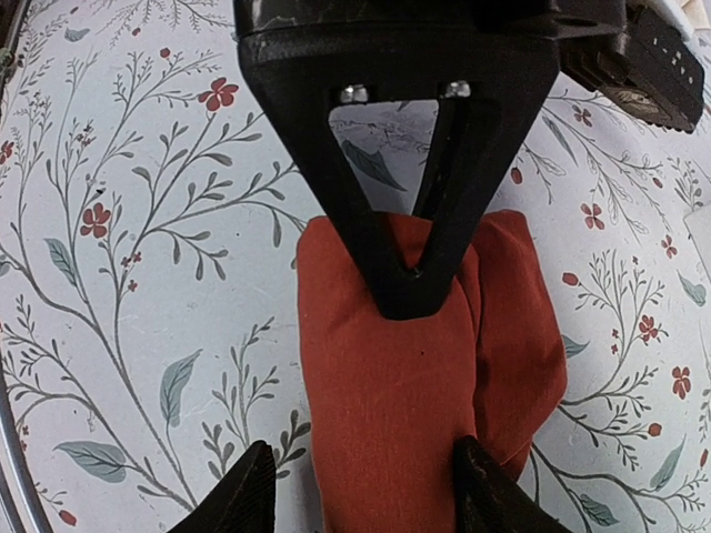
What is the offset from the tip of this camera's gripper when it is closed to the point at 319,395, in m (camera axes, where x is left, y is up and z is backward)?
(0.011, 0.017, -0.002)

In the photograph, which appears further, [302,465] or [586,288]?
[586,288]

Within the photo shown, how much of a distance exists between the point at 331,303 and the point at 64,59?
223mm

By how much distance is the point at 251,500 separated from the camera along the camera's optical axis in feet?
0.235

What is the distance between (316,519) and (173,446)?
54 millimetres

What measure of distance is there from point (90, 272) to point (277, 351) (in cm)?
8.2

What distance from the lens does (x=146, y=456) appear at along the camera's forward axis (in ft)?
0.346

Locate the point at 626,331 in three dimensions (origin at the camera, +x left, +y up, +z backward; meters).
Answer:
(-0.116, -0.029, -0.133)

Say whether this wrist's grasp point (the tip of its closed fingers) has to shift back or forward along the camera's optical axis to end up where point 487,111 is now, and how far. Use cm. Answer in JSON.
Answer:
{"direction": "back", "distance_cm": 2.0}

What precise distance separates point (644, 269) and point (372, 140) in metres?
0.140

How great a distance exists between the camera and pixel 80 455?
0.102 m

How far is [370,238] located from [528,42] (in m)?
0.056

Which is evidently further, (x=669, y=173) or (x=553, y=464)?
(x=669, y=173)

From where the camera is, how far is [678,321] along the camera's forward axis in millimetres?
137

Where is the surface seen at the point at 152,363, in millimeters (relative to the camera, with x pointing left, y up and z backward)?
(71, -35, -116)

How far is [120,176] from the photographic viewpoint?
13.6 centimetres

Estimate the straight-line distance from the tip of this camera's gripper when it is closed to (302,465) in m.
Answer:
0.029

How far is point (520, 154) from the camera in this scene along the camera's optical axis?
15.4 centimetres

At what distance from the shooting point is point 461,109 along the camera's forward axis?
83 millimetres

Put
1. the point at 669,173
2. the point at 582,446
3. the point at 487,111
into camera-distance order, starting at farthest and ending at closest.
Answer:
the point at 669,173
the point at 582,446
the point at 487,111

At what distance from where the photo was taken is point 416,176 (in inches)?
5.74

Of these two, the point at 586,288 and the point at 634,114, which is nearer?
the point at 634,114

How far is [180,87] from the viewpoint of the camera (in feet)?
0.499

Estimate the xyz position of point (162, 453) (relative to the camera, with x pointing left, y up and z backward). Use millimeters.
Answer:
(67, -65, -107)

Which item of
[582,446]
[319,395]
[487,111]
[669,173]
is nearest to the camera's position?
[487,111]

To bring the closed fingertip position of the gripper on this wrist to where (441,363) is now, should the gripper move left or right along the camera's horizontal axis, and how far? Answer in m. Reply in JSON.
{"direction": "right", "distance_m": 0.021}

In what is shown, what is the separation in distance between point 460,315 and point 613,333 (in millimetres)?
84
